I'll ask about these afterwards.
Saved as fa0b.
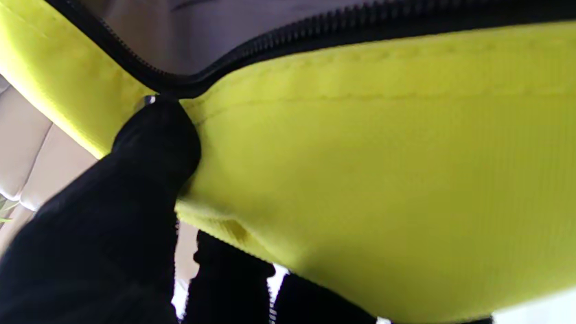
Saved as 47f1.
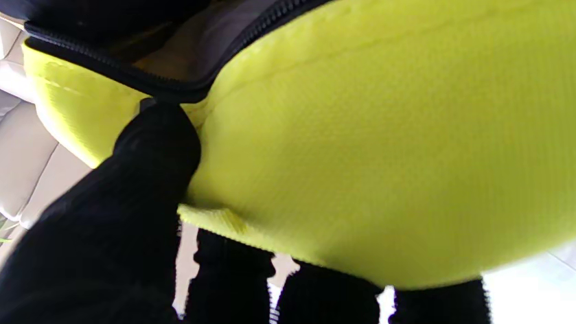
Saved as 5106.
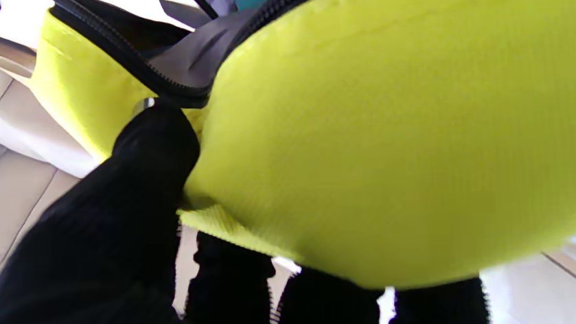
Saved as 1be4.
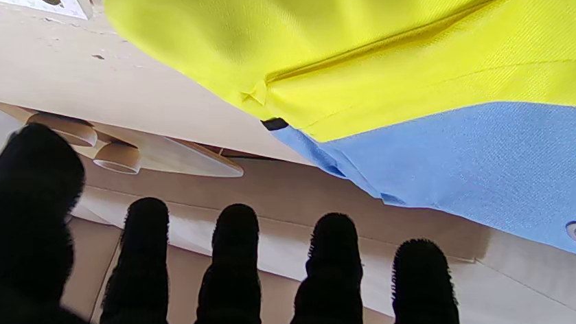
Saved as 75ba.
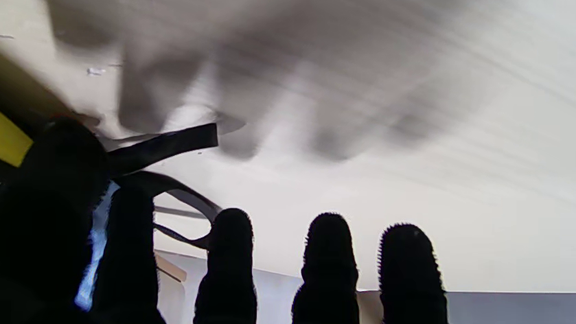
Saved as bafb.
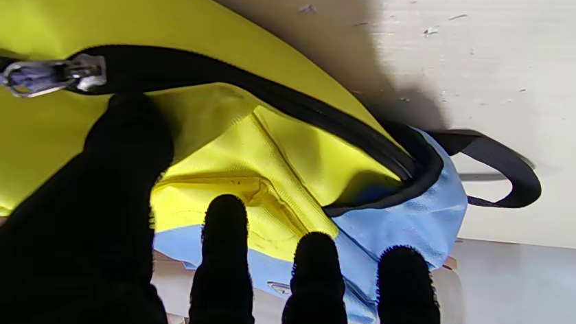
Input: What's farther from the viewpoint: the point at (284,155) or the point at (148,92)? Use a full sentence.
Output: Of the point at (284,155) and the point at (148,92), the camera is farther from the point at (284,155).
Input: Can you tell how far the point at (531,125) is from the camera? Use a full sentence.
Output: The point at (531,125) is at a depth of 230 mm.
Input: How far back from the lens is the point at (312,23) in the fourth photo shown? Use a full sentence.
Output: The camera is separated from the point at (312,23) in the fourth photo shown by 193 mm.
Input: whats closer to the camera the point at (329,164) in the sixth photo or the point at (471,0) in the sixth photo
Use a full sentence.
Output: Weighing the point at (329,164) in the sixth photo against the point at (471,0) in the sixth photo for camera distance, the nearer is the point at (471,0) in the sixth photo.
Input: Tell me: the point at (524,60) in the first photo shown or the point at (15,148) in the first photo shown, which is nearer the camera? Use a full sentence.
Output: The point at (524,60) in the first photo shown and the point at (15,148) in the first photo shown differ in depth, and the closer of them is the point at (524,60) in the first photo shown.
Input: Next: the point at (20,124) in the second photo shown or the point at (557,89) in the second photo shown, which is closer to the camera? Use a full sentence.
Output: Of the point at (20,124) in the second photo shown and the point at (557,89) in the second photo shown, nearest the camera position is the point at (557,89) in the second photo shown.
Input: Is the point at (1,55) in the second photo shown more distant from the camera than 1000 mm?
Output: No
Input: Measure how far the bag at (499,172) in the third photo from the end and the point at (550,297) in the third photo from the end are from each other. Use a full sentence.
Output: Between the bag at (499,172) in the third photo from the end and the point at (550,297) in the third photo from the end, the distance is 377 mm.
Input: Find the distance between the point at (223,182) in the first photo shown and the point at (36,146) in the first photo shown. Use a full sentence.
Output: The real-world distance between the point at (223,182) in the first photo shown and the point at (36,146) in the first photo shown is approximately 653 mm.
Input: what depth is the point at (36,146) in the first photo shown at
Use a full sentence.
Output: In camera coordinates, the point at (36,146) in the first photo shown has a depth of 596 mm.
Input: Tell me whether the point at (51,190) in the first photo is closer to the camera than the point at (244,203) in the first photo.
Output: No
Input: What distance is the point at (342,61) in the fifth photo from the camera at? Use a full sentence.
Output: Along the camera's viewing axis, the point at (342,61) in the fifth photo is 107 mm out.
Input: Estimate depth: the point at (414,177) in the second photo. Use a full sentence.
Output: The estimated depth of the point at (414,177) in the second photo from the camera is 79 mm.
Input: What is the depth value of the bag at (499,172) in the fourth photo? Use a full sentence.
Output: Looking through the camera, the bag at (499,172) in the fourth photo is about 236 mm away.
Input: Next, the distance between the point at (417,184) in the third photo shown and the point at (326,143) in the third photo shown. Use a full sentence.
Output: The Euclidean distance from the point at (417,184) in the third photo shown to the point at (326,143) in the third photo shown measures 20 mm.
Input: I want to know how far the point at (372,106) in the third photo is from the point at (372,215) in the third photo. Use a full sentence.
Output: Between the point at (372,106) in the third photo and the point at (372,215) in the third photo, the distance is 24 mm.
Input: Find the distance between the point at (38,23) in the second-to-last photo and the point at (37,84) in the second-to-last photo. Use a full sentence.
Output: Between the point at (38,23) in the second-to-last photo and the point at (37,84) in the second-to-last photo, the distance is 42 mm.
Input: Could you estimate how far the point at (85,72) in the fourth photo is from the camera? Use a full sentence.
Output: Looking through the camera, the point at (85,72) in the fourth photo is about 501 mm away.
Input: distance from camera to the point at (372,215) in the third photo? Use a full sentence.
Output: Along the camera's viewing axis, the point at (372,215) in the third photo is 85 mm out.
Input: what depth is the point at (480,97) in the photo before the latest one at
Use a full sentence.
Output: The camera sees the point at (480,97) in the photo before the latest one at a depth of 118 mm.
